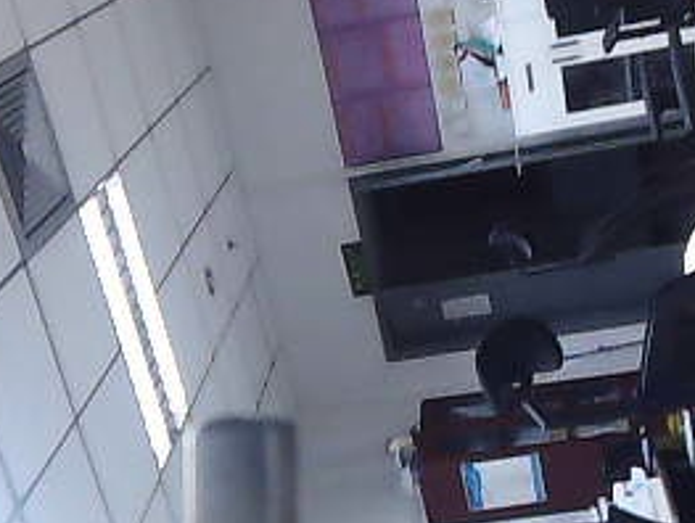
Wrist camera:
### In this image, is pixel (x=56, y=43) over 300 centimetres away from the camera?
Yep

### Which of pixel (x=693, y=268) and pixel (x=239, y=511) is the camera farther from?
Pixel (x=693, y=268)

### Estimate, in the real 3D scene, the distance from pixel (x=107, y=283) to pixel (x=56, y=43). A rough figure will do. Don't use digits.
Eighty-four centimetres

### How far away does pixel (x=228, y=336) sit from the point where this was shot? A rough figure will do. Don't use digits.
Five hundred forty-eight centimetres

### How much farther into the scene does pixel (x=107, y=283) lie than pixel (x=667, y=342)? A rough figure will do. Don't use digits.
Two hundred forty-nine centimetres

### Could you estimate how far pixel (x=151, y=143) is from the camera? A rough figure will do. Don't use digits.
Four hundred ninety-nine centimetres

